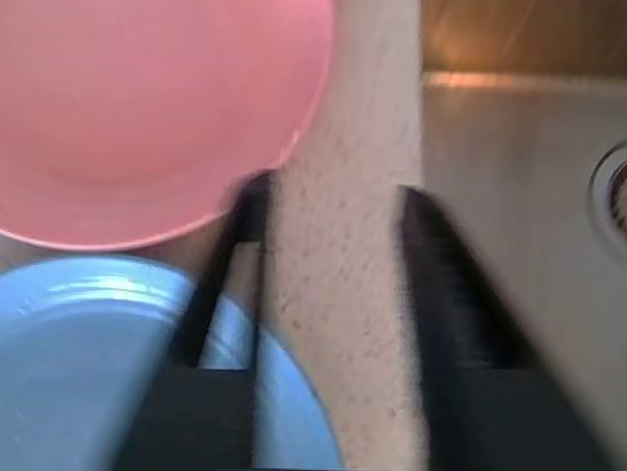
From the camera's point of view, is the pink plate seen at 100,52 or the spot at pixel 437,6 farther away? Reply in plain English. From the camera's viewpoint, the farther of the spot at pixel 437,6 and the pink plate seen at 100,52 is the spot at pixel 437,6.
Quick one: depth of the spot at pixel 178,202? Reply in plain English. Along the camera's viewing axis, the spot at pixel 178,202 is 249 mm out.
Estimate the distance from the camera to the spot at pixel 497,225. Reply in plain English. The distance from the camera to the spot at pixel 497,225 is 491 mm.
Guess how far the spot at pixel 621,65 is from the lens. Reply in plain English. From the viewpoint of this photo, the spot at pixel 621,65 is 498 mm away.
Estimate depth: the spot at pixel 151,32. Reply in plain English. The estimated depth of the spot at pixel 151,32 from the camera is 279 mm.
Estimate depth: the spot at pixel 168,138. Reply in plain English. From the lens, the spot at pixel 168,138 is about 266 mm away.
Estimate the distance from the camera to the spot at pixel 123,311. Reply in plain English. Measured from the camera, the spot at pixel 123,311 is 247 mm away.
